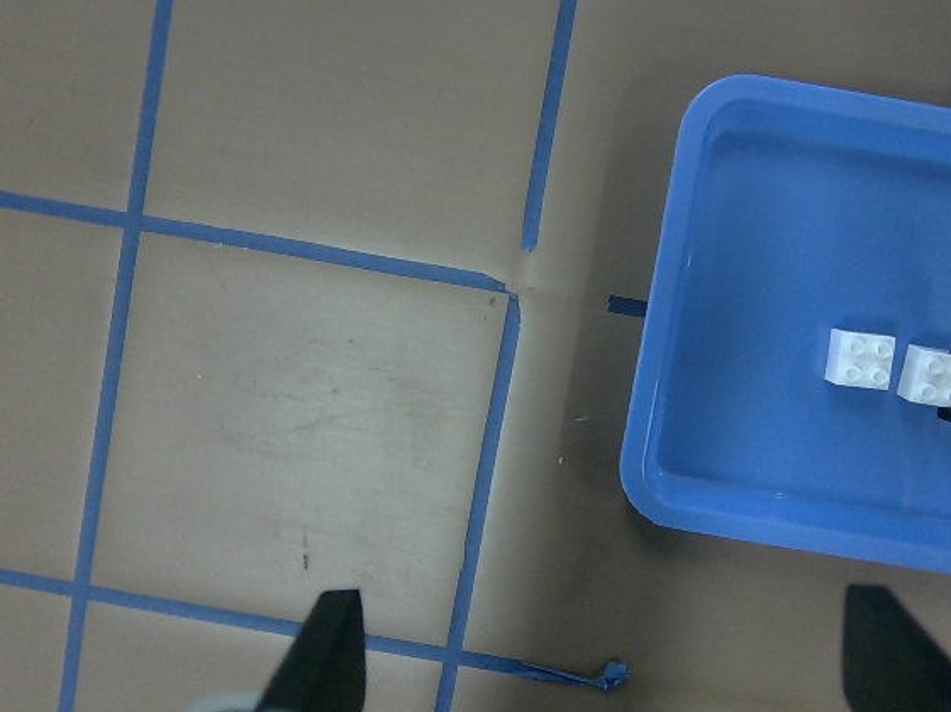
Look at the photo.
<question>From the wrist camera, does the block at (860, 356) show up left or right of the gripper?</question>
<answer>right</answer>
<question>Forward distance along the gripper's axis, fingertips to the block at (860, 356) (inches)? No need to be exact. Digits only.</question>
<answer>12</answer>
